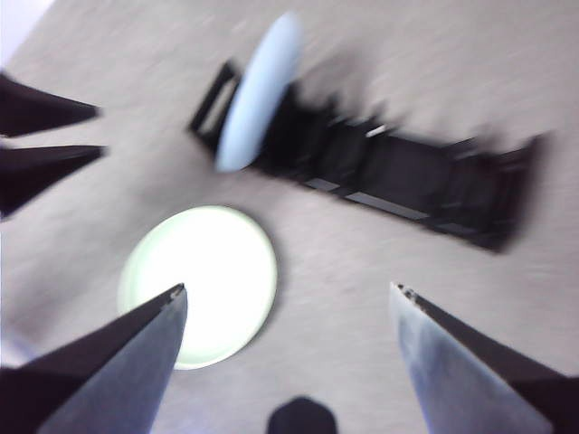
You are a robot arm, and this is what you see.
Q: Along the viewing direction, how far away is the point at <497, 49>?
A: Approximately 55.1 centimetres.
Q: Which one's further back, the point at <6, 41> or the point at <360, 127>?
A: The point at <6, 41>.
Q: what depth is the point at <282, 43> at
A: Approximately 40.2 centimetres.
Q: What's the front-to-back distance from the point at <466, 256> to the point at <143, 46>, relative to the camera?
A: Approximately 24.4 centimetres.
